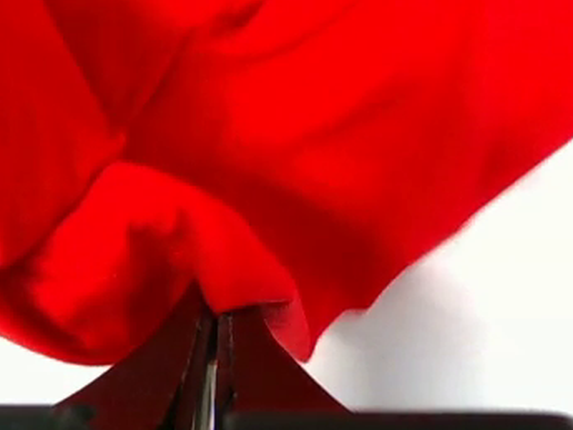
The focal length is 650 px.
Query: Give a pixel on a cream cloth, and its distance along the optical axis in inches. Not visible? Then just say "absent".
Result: absent
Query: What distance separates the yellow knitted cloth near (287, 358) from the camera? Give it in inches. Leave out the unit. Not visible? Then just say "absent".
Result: absent
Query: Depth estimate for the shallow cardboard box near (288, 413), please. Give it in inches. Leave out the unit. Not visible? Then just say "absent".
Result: absent
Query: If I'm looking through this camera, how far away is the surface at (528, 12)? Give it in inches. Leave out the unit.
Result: 7.2
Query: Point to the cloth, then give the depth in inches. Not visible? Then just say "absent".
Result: (266, 63), 8.3 inches
